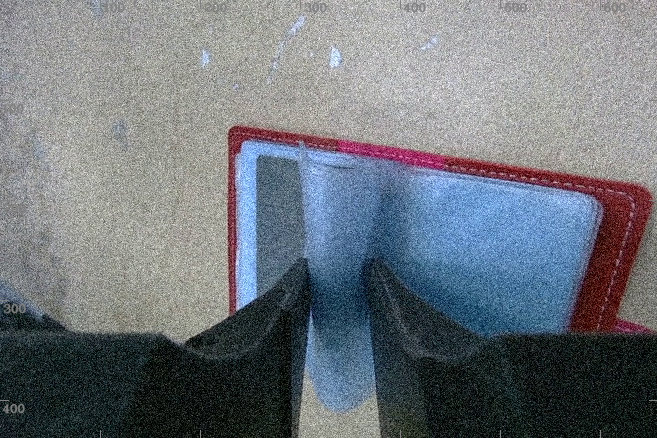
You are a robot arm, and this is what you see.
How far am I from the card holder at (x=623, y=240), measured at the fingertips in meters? ~0.091 m
